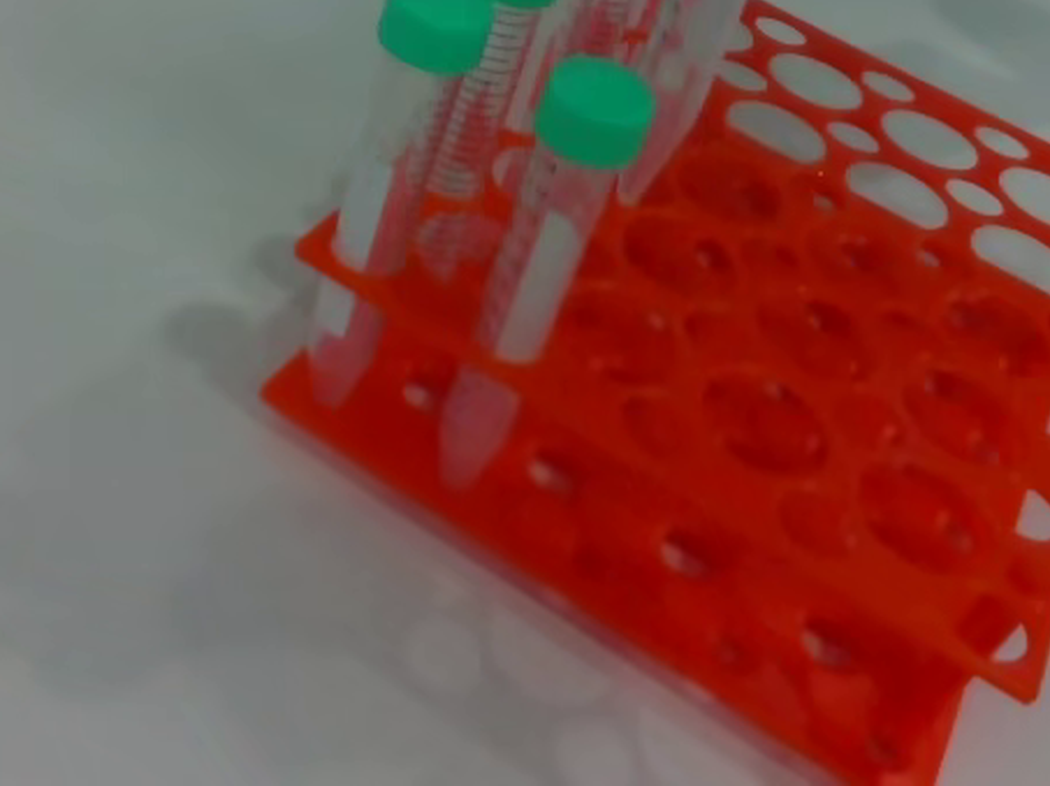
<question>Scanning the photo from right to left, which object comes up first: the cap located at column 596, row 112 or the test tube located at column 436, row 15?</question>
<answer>the cap</answer>
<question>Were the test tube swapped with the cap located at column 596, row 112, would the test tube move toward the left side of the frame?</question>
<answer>no</answer>
